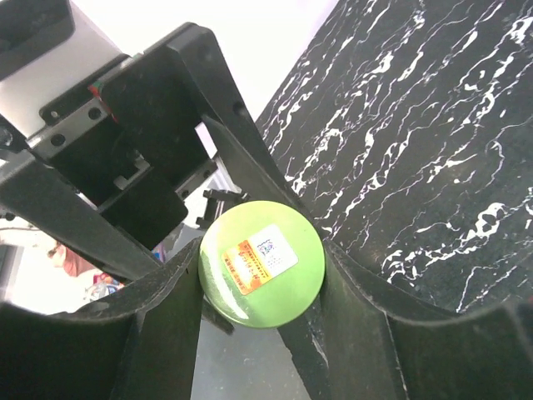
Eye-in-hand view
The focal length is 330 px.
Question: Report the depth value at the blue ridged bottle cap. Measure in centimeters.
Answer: no blue ridged bottle cap visible

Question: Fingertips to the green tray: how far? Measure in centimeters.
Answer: not visible

